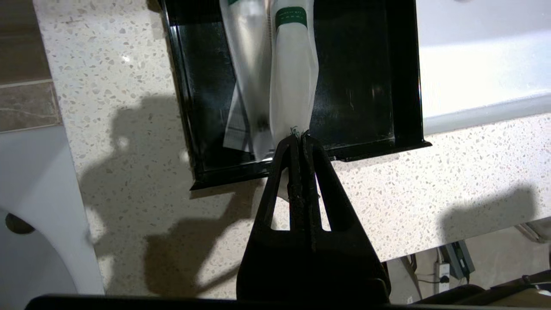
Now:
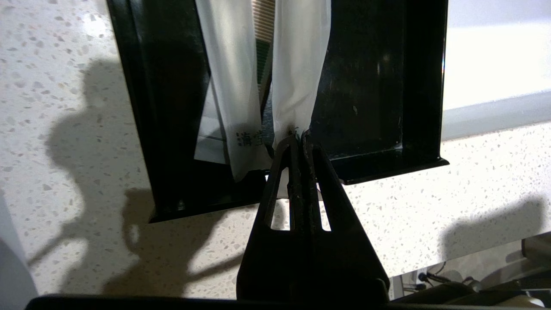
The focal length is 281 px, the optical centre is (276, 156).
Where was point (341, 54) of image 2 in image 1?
[337, 63]
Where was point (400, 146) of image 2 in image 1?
[393, 137]
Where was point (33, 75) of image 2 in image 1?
[105, 84]
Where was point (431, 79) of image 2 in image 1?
[412, 78]
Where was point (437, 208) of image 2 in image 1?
[432, 194]
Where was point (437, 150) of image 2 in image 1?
[420, 134]
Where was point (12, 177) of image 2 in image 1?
[84, 162]
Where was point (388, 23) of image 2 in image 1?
[374, 38]
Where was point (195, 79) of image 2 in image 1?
[223, 84]
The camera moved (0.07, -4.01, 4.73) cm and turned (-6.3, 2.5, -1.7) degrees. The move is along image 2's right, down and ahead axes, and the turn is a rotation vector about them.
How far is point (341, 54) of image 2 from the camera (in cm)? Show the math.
In image 1: (337, 63)
Lens distortion: small
Without the rotation = (337, 63) rotated by (6.3, -2.5, 1.7) degrees = (330, 30)
Disparity in y = 30 - 54 = -24 px
Pixels from centre = 30 - 156 = -126 px
Depth = (focal length · move down - pixels from centre · move ahead) / disparity = (281 · (-4.01) - (-126) · 4.73) / (-24) = (-1126.81 - (-595.98)) / (-24) = -530.83 / (-24) = 22.1 cm
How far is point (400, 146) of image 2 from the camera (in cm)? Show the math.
In image 1: (393, 137)
Lens distortion: small
Without the rotation = (393, 137) rotated by (6.3, -2.5, 1.7) degrees = (381, 110)
Disparity in y = 110 - 146 = -36 px
Pixels from centre = 110 - 156 = -46 px
Depth = (focal length · move down - pixels from centre · move ahead) / disparity = (281 · (-4.01) - (-46) · 4.73) / (-36) = (-1126.81 - (-217.58)) / (-36) = -909.23 / (-36) = 25.3 cm
